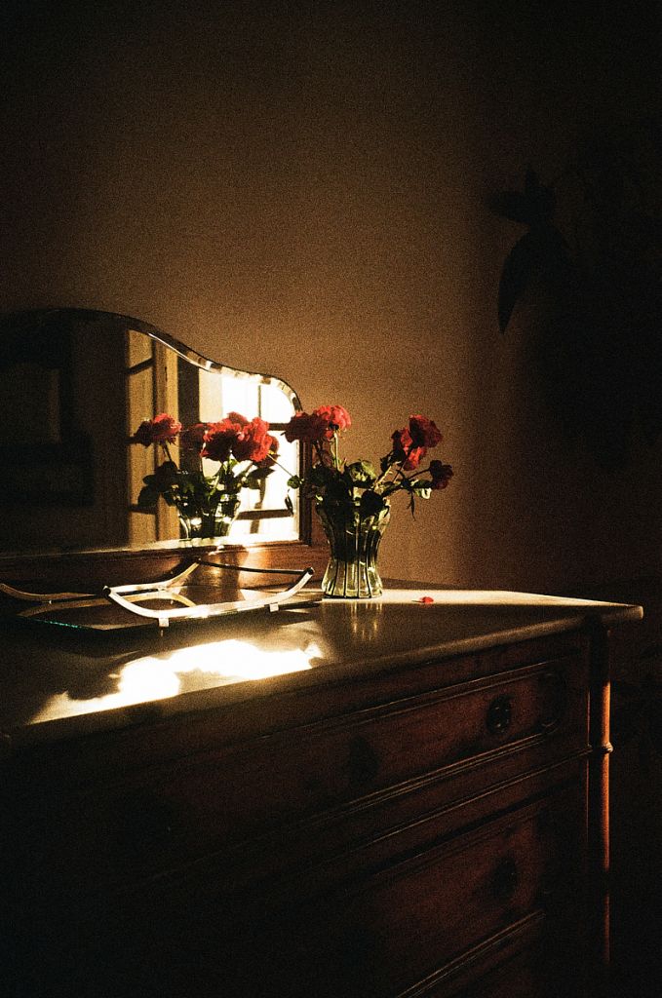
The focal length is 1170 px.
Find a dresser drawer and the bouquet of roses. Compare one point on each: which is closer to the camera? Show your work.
Dresser drawer: at (313, 772), depth ≈ 167.0 cm
Bouquet of roses: at (365, 473), depth ≈ 224.4 cm
Depths: 167.0 < 224.4
Answer: dresser drawer
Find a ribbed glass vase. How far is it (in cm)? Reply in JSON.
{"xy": [352, 548], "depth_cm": 222.4}
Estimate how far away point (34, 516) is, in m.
2.09
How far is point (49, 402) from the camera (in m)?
2.10
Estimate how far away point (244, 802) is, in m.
1.60
